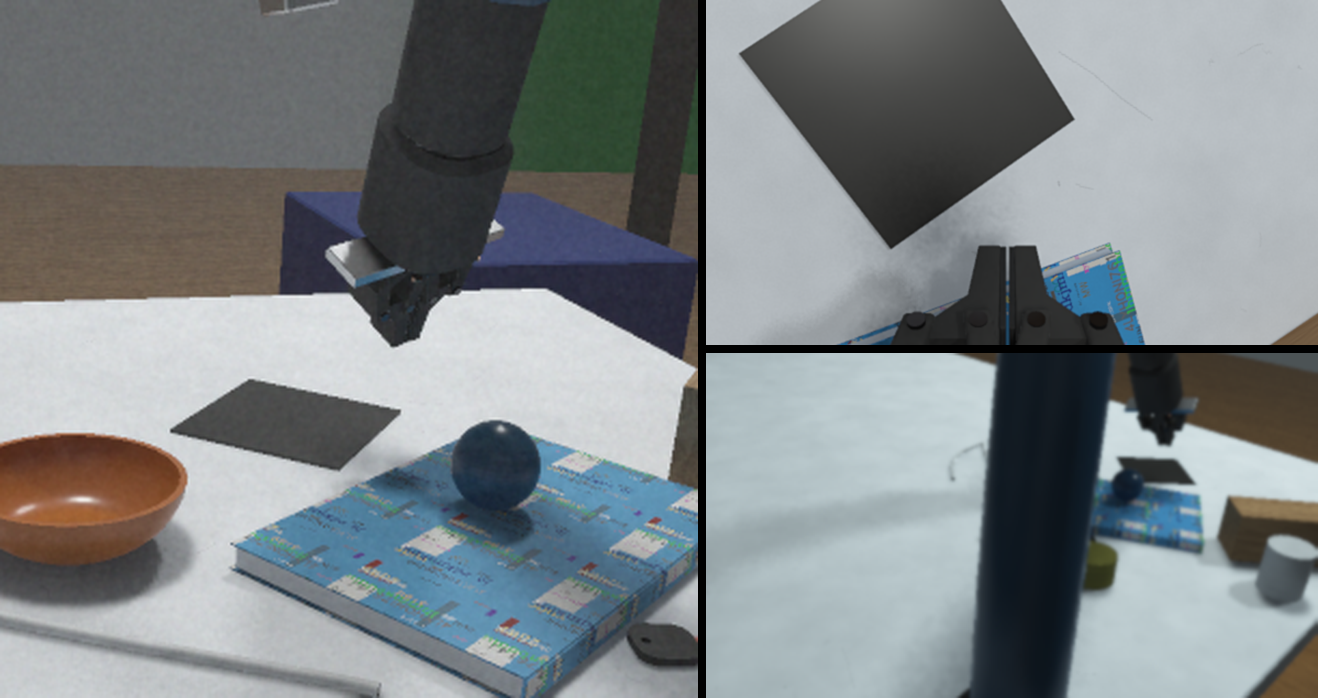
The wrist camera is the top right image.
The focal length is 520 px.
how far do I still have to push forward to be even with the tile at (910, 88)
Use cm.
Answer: 7.4 cm more.
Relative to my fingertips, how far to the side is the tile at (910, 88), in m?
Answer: That's 0.038 m left.
